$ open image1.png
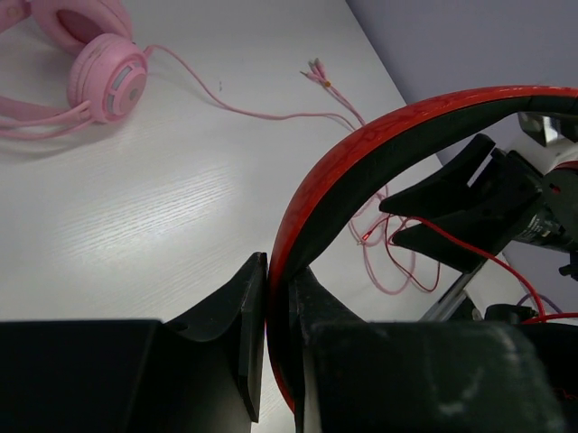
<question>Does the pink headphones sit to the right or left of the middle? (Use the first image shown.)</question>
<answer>left</answer>
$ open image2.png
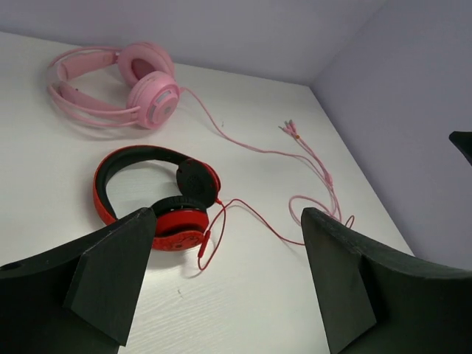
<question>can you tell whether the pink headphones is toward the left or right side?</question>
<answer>left</answer>
